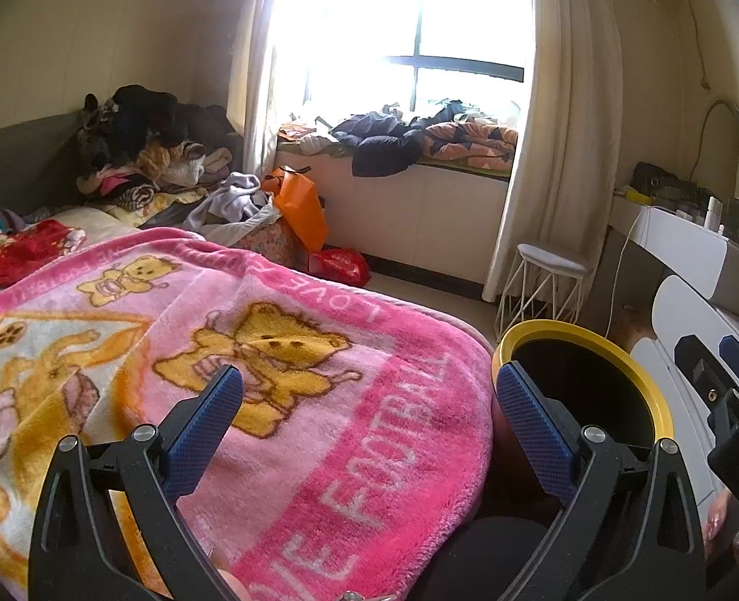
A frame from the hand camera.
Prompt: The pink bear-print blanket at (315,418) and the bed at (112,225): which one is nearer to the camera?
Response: The pink bear-print blanket

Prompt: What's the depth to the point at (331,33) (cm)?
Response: 186.7 centimeters

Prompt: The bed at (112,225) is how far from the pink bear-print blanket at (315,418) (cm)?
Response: 101.8 centimeters

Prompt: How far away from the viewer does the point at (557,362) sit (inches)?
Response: 15.6 inches

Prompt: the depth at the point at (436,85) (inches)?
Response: 71.4 inches

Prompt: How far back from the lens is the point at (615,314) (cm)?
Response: 110.3 centimeters

